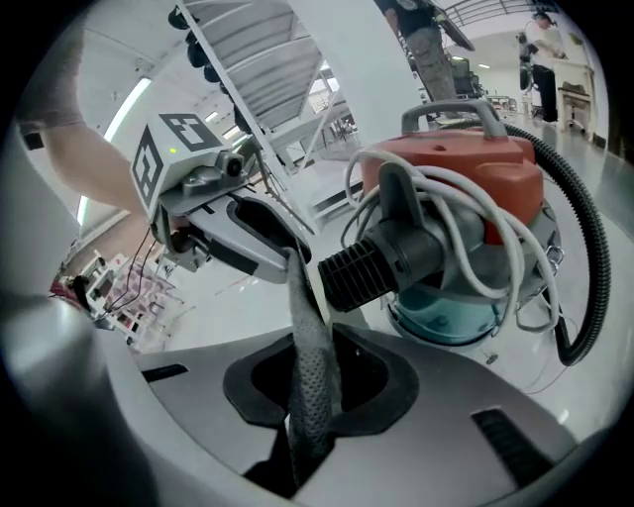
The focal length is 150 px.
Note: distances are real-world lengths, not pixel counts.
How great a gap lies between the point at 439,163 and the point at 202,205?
18.7cm

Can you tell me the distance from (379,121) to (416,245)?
0.643 meters

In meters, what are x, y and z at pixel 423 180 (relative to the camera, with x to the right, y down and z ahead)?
(0.067, -0.048, 0.083)

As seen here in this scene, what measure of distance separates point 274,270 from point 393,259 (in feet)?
0.288

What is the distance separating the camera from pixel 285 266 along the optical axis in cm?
11.4

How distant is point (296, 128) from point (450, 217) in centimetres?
82.5

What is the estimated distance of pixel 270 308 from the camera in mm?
658

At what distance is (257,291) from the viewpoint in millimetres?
787

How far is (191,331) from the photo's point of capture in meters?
0.769

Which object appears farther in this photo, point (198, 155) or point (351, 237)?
point (351, 237)

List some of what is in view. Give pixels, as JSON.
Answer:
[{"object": "narrow grey fabric strip", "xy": [312, 365]}, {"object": "red canister vacuum cleaner", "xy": [457, 179]}]

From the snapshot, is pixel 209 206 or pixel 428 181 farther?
pixel 209 206

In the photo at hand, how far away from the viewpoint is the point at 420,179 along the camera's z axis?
84mm

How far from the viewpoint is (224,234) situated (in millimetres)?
99

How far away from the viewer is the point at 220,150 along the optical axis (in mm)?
121

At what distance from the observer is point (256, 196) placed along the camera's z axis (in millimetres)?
151

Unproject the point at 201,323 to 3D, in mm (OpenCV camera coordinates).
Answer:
(-816, 474, 786)

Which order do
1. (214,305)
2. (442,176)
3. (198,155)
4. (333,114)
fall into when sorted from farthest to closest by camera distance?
(214,305) > (333,114) > (198,155) > (442,176)
